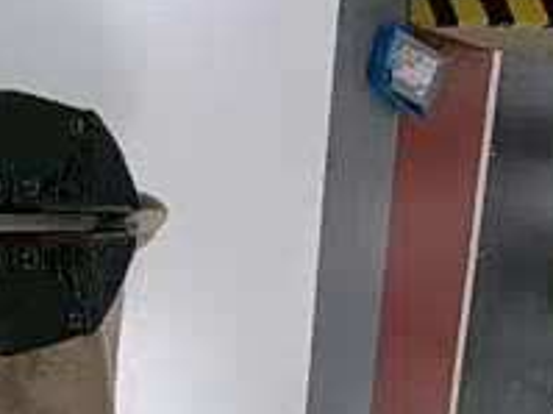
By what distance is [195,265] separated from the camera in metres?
0.331

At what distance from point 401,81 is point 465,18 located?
0.314 m

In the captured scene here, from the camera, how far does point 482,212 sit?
9.830 feet

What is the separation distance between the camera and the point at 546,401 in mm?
4854

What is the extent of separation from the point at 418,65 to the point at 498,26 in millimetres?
303

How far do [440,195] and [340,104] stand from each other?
0.928 meters

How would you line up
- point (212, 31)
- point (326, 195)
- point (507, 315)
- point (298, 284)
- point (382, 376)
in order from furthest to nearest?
point (507, 315) → point (382, 376) → point (326, 195) → point (298, 284) → point (212, 31)

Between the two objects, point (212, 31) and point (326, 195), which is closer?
point (212, 31)

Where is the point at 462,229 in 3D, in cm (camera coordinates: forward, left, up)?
(283.3, -90.2, -10.8)

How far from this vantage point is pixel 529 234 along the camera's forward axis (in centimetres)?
369.9

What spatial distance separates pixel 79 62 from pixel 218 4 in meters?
0.085

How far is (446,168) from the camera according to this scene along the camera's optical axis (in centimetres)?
256.1

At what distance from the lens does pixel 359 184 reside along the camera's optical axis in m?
1.994

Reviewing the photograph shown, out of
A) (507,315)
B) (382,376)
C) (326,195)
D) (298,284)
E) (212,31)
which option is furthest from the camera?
(507,315)

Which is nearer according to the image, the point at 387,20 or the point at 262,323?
the point at 262,323

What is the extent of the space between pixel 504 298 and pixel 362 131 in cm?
209.3

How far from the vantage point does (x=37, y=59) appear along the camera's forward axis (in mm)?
252

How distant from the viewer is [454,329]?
2.962 meters

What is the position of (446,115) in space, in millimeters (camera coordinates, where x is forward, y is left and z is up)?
(2473, -713, 384)

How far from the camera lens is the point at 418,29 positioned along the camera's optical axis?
2.171 m

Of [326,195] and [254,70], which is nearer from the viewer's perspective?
[254,70]

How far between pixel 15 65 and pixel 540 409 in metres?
5.311

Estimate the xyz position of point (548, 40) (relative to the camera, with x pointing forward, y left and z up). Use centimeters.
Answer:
(206.7, -97.2, 59.6)
